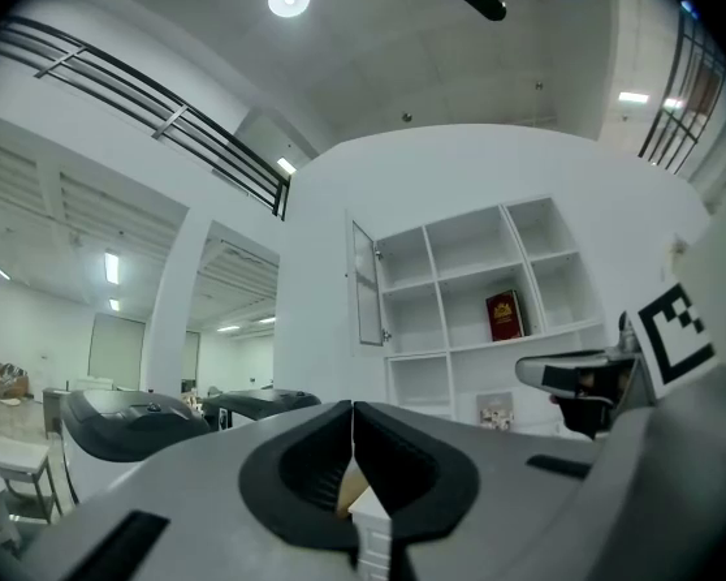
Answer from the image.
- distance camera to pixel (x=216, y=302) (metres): 3.5
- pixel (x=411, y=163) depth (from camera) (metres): 1.6
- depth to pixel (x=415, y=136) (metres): 1.7
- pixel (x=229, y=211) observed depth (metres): 1.5
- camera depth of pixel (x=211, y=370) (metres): 4.8
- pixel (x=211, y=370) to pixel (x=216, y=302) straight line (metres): 3.1
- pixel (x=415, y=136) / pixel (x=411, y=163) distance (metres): 0.4
